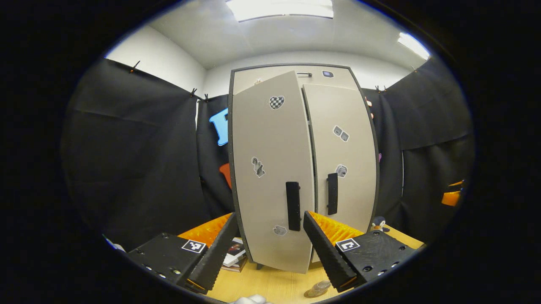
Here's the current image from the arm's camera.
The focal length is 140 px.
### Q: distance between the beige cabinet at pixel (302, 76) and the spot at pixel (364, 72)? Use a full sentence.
Measured in 3D, the distance from the beige cabinet at pixel (302, 76) to the spot at pixel (364, 72) is 1.689 m.

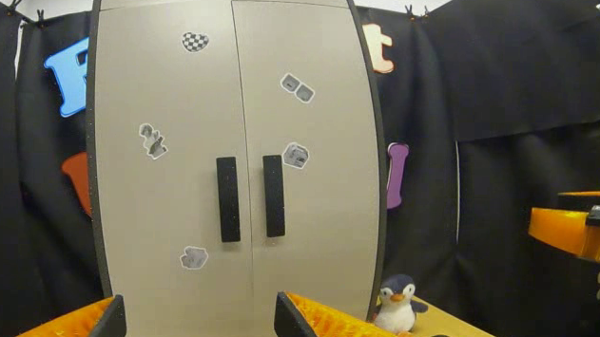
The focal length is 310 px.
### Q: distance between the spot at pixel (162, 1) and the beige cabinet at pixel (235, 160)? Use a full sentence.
Measured in 3D, the distance from the spot at pixel (162, 1) to the beige cabinet at pixel (235, 160) is 0.364 m.

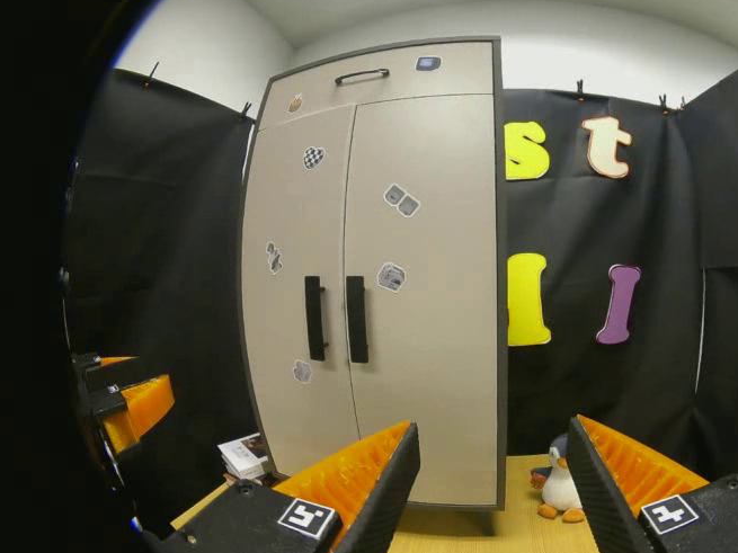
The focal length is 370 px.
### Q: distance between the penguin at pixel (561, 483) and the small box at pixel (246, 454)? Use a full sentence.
Measured in 3D, the distance from the penguin at pixel (561, 483) to the small box at pixel (246, 454) is 0.725 m.

